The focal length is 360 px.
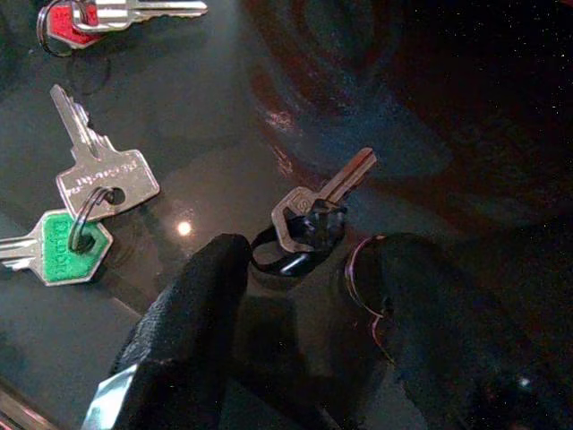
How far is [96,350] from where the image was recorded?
103 millimetres

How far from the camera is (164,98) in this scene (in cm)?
13.6

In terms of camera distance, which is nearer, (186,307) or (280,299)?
(186,307)

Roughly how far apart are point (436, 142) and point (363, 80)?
39 millimetres

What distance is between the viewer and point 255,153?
130 mm

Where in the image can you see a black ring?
(309,216)

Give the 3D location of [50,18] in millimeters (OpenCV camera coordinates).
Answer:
(-85, -69, 130)

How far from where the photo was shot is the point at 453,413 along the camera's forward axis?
6.4 centimetres

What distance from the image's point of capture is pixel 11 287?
10.7cm

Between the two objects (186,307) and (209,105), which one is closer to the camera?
(186,307)

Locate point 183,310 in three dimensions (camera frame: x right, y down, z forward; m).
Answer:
(-0.020, 0.019, 0.068)

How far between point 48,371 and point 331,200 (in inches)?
3.69

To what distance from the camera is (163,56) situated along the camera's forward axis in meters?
0.142

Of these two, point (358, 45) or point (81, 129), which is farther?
point (358, 45)

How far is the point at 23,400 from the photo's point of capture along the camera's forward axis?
96 millimetres

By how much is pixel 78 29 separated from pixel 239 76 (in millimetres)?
59

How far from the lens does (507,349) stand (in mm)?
61

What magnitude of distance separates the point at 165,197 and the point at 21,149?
5.2 cm
